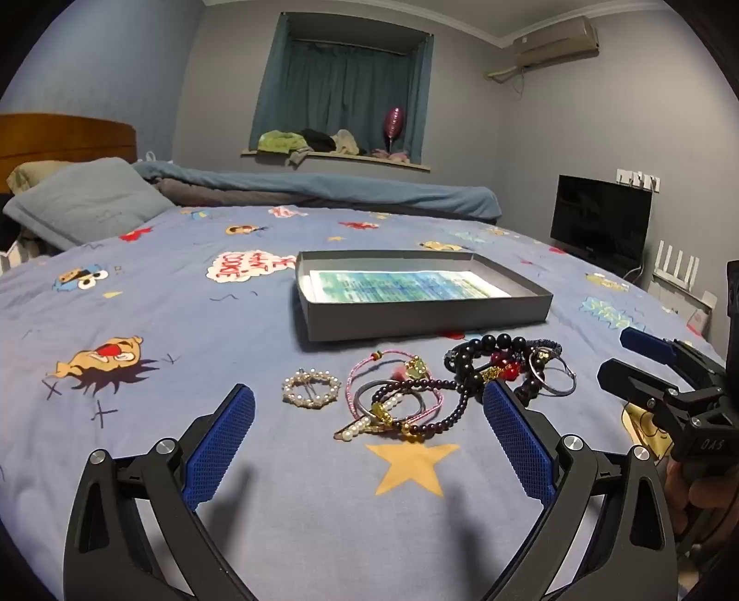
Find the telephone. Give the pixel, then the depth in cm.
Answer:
No telephone in this image
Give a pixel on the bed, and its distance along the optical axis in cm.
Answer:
[184, 323], 23.7 cm
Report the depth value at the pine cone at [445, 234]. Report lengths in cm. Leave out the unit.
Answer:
Can't see any pine cone
